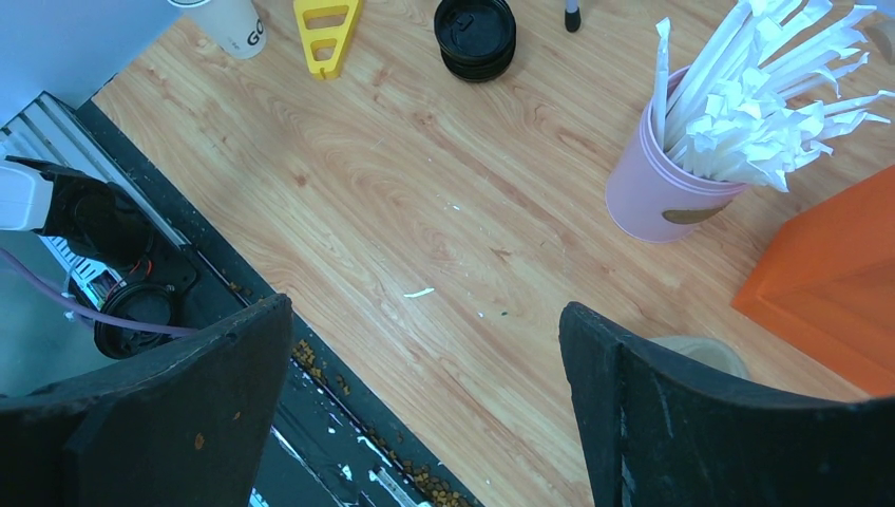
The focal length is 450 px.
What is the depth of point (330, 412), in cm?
48.3
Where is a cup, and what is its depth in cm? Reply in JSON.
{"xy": [663, 200], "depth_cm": 39.0}
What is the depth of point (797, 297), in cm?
36.4
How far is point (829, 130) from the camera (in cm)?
27.5
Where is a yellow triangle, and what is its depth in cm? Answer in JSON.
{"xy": [330, 37], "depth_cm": 59.8}
